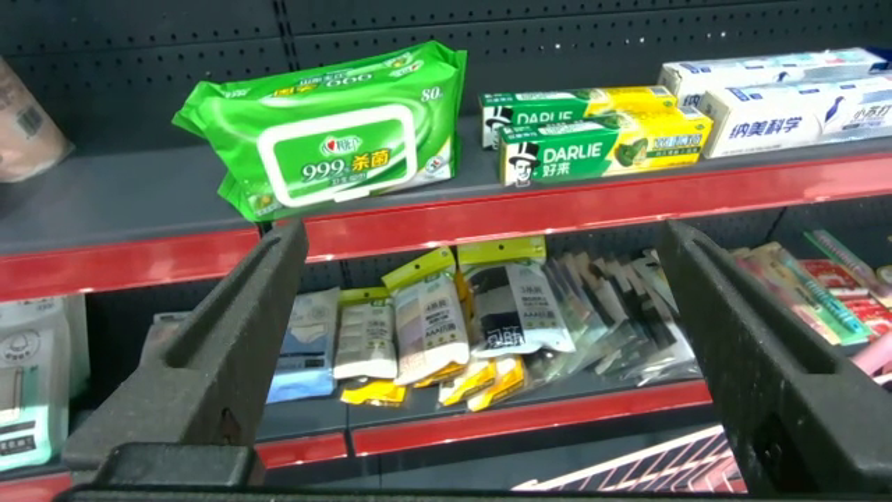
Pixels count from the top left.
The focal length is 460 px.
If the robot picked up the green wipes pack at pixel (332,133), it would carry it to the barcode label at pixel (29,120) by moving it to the left in the frame.
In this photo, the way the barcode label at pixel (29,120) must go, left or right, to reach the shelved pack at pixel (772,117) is right.
